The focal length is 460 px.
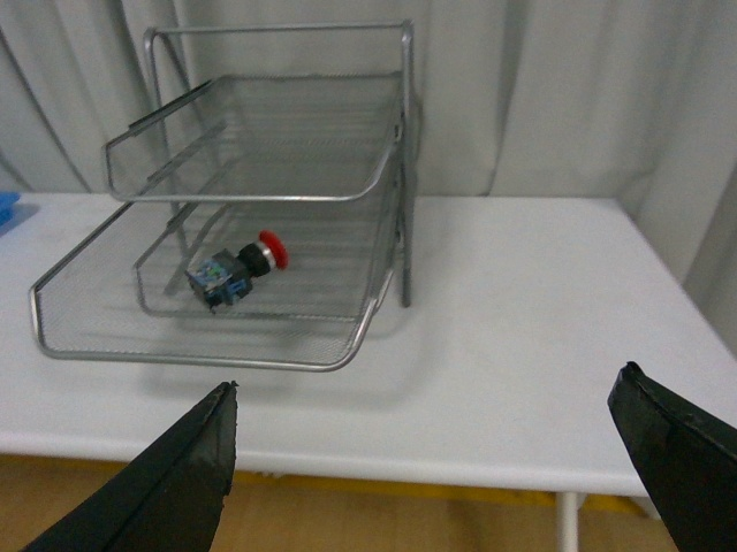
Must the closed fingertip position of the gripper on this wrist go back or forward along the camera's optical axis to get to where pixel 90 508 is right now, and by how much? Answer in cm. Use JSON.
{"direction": "back", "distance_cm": 3.3}

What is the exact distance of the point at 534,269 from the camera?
0.554 metres

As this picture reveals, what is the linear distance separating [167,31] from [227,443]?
22.20 inches

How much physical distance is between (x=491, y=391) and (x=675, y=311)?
0.247 meters

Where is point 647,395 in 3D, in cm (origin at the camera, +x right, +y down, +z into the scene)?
(5.2, 2.1, 8.5)

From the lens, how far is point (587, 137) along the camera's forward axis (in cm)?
62.7

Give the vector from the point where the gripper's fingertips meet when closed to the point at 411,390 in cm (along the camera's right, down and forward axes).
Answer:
(3.0, 7.6, 31.3)

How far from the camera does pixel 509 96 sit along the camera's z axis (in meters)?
0.602

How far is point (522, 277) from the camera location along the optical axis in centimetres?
54.2

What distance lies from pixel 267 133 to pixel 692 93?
0.553m

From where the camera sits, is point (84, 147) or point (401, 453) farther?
point (84, 147)

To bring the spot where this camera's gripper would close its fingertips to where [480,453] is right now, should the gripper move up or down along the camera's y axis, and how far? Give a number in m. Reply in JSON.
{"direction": "down", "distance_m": 0.114}

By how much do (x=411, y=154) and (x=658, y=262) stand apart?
0.340m

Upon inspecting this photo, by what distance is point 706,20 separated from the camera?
525 mm

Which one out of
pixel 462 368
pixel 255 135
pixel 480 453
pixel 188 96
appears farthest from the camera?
pixel 255 135

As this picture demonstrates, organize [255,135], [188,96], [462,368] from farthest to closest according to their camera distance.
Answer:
[255,135]
[188,96]
[462,368]

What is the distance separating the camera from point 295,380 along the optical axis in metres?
0.424

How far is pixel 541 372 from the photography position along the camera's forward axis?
1.402 ft

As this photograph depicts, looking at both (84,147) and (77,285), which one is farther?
(84,147)

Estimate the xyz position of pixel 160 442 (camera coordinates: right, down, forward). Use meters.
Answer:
(-0.037, 0.029, 0.081)

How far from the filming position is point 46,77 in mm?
636

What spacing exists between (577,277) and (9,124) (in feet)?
2.740

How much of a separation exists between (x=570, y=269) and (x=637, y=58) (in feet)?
0.903

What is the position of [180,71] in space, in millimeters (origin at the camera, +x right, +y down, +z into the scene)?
(-247, -275, 595)

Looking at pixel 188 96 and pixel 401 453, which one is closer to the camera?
pixel 401 453

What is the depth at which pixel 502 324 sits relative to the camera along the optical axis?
0.480 metres

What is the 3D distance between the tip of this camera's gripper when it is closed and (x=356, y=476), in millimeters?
292
